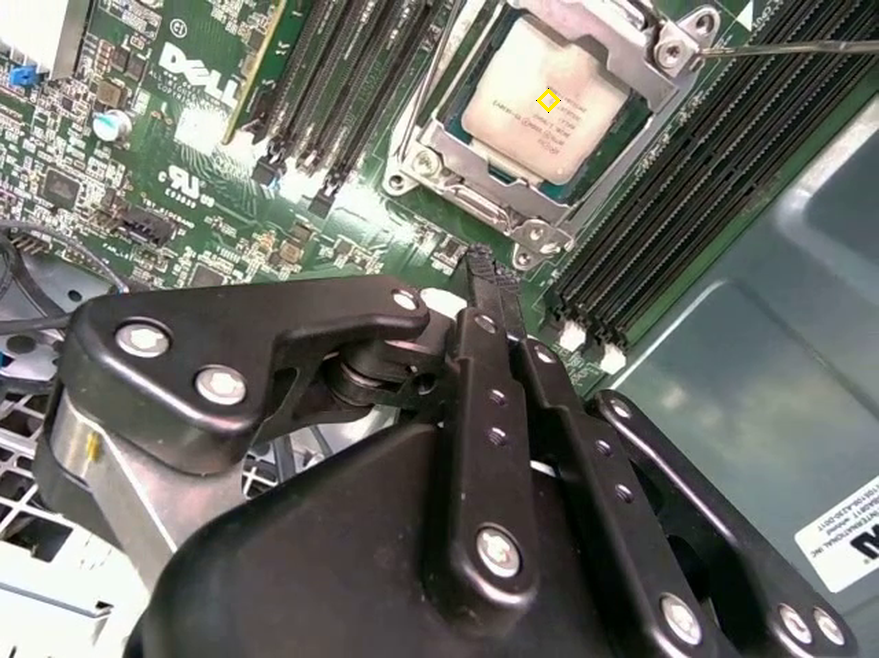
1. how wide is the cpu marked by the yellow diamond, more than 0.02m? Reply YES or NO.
YES
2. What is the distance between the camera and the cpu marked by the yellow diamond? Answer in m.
0.171m
